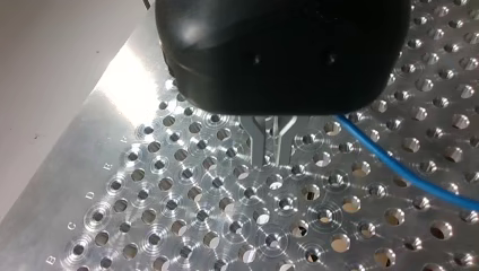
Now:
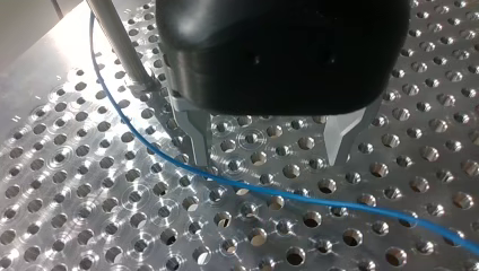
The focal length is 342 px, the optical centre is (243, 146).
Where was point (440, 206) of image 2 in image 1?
out of view
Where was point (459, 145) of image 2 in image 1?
out of view
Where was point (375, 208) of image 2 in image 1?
out of view
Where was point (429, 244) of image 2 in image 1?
out of view
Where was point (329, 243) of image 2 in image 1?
out of view
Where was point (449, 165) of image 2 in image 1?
out of view
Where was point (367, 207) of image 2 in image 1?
out of view
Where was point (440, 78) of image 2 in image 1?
out of view
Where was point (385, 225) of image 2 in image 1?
out of view
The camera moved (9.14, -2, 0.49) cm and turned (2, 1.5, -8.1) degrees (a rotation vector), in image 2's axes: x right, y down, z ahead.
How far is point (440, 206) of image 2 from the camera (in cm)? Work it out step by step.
Match in image 1: out of view, so can't triangulate
Depth ≈ 16.7 cm
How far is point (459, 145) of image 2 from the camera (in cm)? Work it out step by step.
Match in image 1: out of view, so can't triangulate
Depth ≈ 18.2 cm
